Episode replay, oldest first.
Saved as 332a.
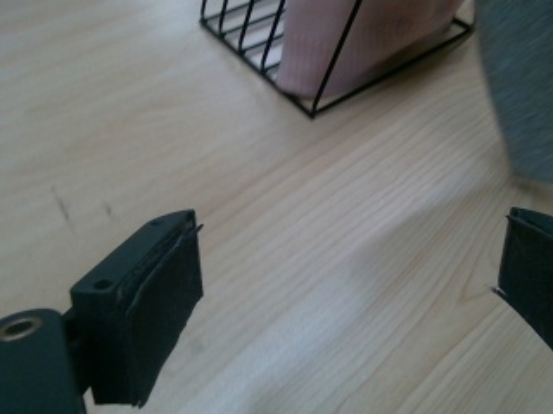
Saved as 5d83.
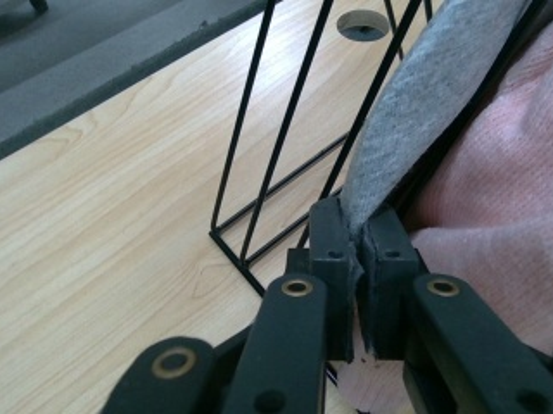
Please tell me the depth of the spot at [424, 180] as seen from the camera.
Around 4.2 in.

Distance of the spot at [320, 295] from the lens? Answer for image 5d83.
About 2.7 in.

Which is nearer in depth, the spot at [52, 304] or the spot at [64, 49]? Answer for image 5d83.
The spot at [52, 304] sits closer.

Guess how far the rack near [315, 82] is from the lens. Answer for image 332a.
10.4 in or so.

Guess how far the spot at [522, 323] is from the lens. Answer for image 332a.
Estimated at 6.9 in.

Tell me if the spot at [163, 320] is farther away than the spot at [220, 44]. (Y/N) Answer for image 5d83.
N

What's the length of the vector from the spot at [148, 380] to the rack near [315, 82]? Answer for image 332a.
It's about 9.1 in.

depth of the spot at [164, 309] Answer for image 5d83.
About 8.7 in from the camera.

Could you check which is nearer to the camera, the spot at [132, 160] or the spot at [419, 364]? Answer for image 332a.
The spot at [419, 364] is nearer the lens.

